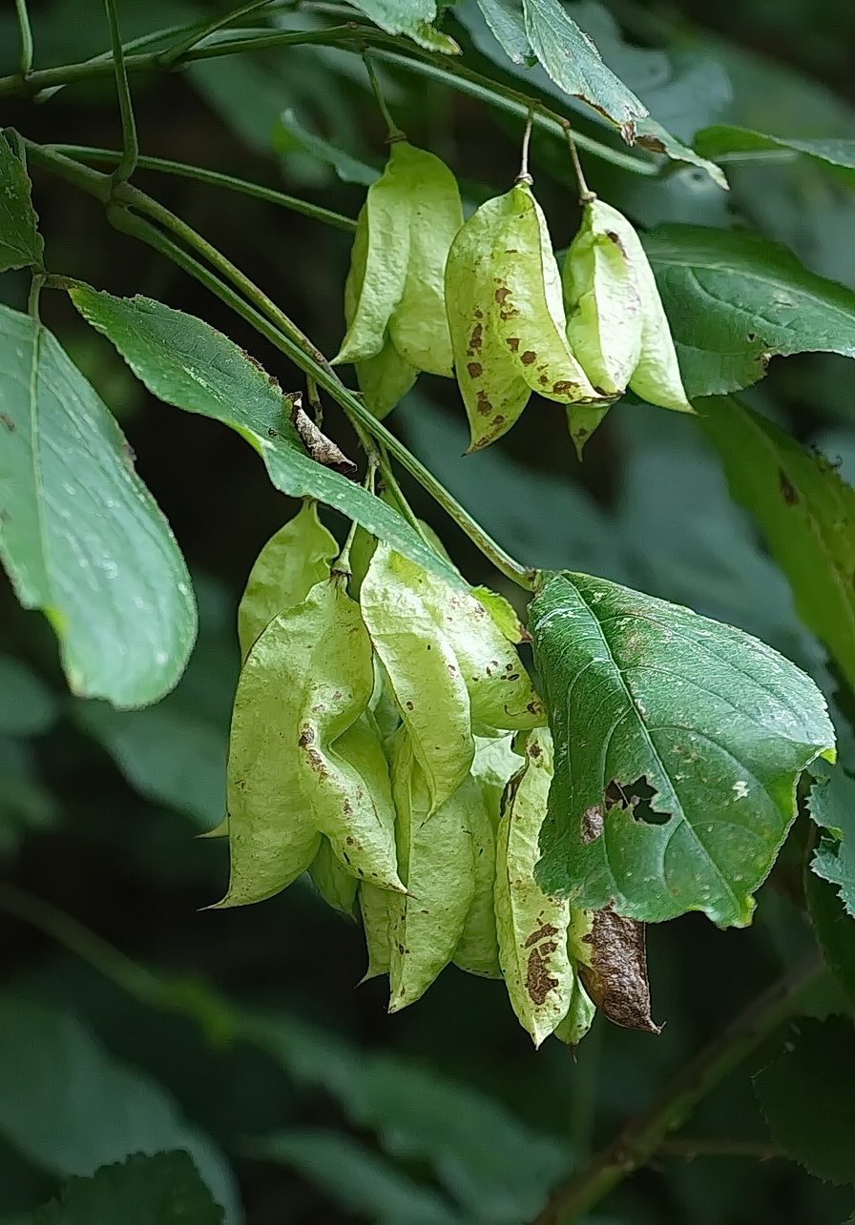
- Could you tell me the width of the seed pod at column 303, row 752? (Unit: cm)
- 2.4 cm
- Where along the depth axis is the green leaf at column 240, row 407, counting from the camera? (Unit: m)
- 0.312 m
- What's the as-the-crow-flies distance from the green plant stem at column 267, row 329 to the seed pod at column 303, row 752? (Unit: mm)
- 74 mm
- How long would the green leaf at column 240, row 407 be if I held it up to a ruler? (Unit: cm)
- 7.5 cm
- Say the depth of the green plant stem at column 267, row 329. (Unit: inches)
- 13.2 in
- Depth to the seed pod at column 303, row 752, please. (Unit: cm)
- 30.7 cm
